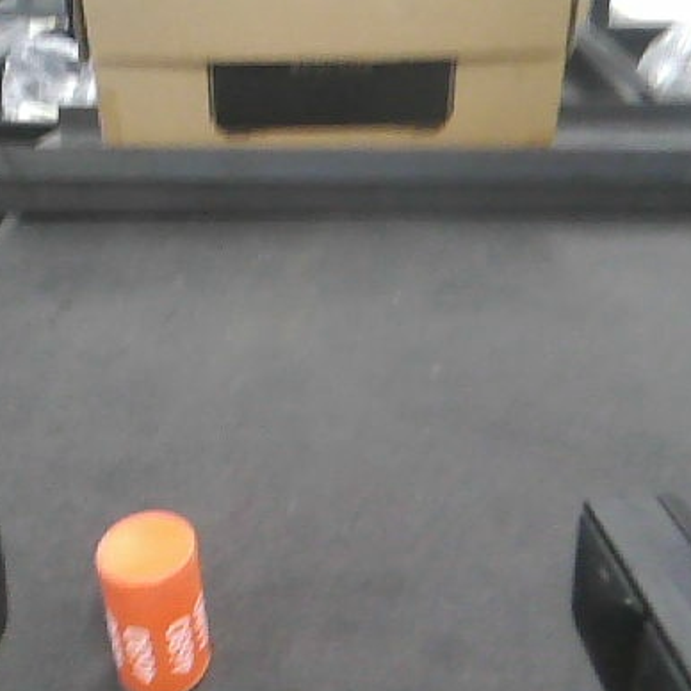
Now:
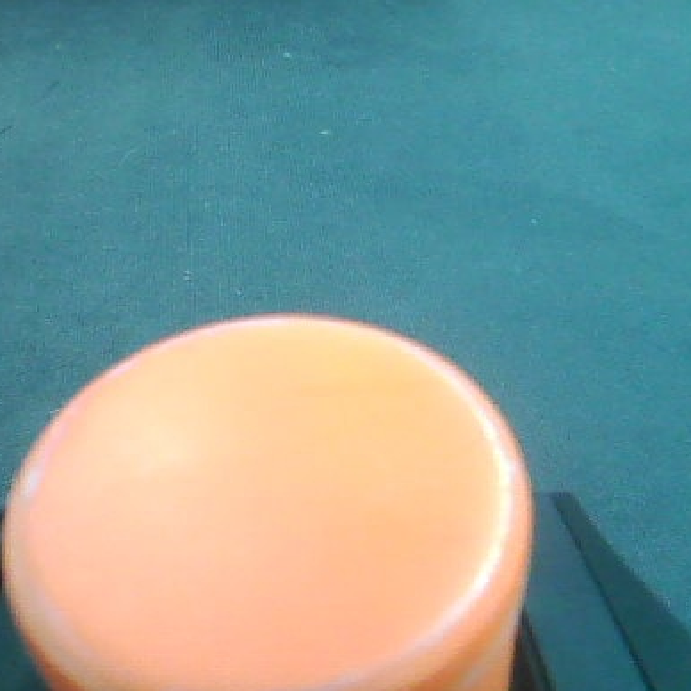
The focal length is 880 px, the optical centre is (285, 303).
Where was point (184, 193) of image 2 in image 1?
[291, 423]
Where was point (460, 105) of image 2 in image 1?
[575, 353]
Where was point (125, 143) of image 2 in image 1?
[235, 372]
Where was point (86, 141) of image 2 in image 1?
[197, 369]
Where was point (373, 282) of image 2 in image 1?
[491, 527]
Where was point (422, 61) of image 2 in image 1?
[534, 310]
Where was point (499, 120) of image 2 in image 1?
[618, 369]
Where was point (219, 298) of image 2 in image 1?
[325, 533]
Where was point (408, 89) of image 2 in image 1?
[520, 335]
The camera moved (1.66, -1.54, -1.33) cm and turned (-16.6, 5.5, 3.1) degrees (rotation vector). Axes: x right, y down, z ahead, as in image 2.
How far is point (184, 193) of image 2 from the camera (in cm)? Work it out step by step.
Match in image 1: (291, 423)
Lens distortion: small
Without the rotation = (291, 423) rotated by (16.6, -5.5, -3.1) degrees = (205, 168)
Parallax in y = 168 - 193 = -25 px
Pixels from centre = 168 - 303 = -135 px
Depth = (focal length * move down - pixels from centre * move ahead) / parallax = (880 * (-1.54) - (-135) * (-1.33)) / (-25) = (-1355.2 - 179.55) / (-25) = -1534.75 / (-25) = 61.4 cm
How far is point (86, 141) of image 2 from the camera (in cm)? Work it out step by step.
Match in image 1: (197, 369)
Lens distortion: small
Without the rotation = (197, 369) rotated by (16.6, -5.5, -3.1) degrees = (104, 117)
Parallax in y = 117 - 141 = -24 px
Pixels from centre = 117 - 303 = -186 px
Depth = (focal length * move down - pixels from centre * move ahead) / parallax = (880 * (-1.54) - (-186) * (-1.33)) / (-24) = (-1355.2 - 247.38) / (-24) = -1602.58 / (-24) = 66.8 cm
